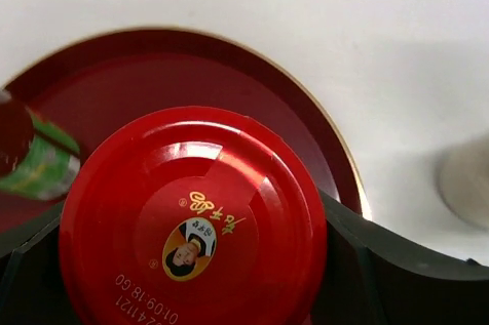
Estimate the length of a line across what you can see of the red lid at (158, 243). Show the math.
Physical span ≈ 6.0 cm
Edges: (60, 243), (326, 243)
Span in the image = 326 − 60 = 266 px
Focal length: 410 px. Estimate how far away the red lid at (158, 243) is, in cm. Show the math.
Depth = focal length × physical span ÷ span in the image = 410 × 6.0 ÷ 266 = 9.2 cm
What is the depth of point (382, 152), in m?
0.291
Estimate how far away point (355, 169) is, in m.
0.263
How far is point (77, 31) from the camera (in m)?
0.342
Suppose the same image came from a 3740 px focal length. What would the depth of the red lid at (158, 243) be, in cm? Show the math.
Depth = focal length × physical span ÷ span in the image = 3740 × 6.0 ÷ 266 = 84.4 cm
